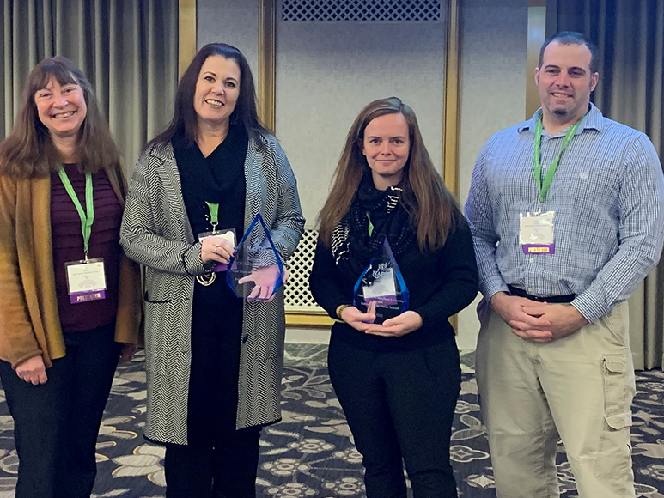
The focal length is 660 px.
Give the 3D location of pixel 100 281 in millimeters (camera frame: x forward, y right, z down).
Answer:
(1887, -665, 92)

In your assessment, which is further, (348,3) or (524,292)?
(348,3)

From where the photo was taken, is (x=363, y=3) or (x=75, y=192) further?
(x=363, y=3)

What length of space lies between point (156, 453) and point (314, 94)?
2.58 m

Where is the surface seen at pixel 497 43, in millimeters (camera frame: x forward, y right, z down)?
(4312, 1079, -1339)

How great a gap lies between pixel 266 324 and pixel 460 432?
1.66 meters

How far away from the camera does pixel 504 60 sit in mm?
4319

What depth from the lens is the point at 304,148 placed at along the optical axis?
4.53 metres

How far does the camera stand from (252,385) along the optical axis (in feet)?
6.41

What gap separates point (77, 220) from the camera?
6.17 ft

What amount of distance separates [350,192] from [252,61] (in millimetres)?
2880

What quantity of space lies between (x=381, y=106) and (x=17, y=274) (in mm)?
1109

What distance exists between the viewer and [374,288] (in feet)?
5.77

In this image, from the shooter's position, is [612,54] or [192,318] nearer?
[192,318]

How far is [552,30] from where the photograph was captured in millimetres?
4397

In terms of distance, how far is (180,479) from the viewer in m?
1.96

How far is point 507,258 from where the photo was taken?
1981mm

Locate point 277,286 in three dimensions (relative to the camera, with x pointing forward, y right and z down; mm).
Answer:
(1890, -158, 107)

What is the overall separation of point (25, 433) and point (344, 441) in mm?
1662

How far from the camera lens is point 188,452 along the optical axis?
1947 millimetres

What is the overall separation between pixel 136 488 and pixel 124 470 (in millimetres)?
199
